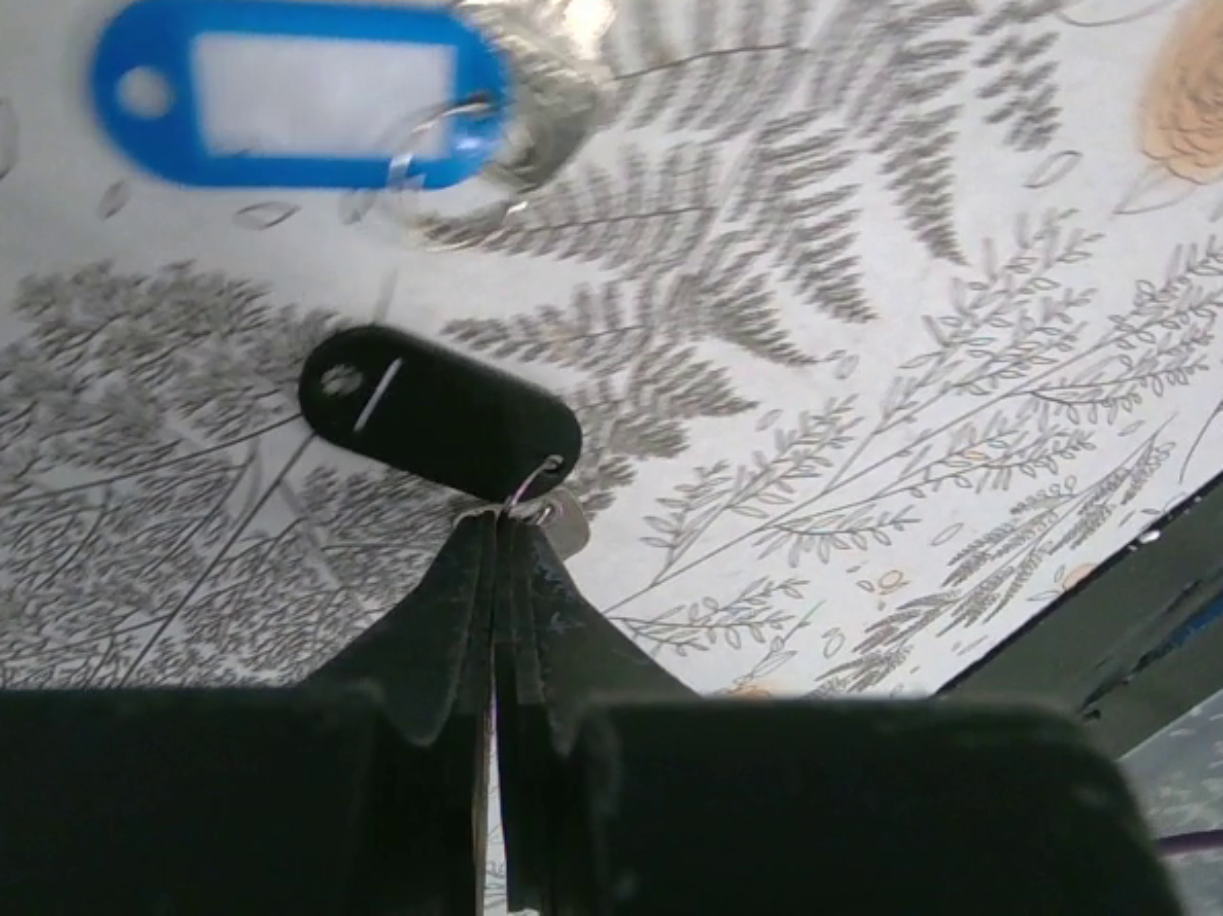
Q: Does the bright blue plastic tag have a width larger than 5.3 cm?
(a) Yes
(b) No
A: b
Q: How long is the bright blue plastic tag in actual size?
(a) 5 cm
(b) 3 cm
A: a
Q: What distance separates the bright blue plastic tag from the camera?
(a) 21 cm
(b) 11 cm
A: b
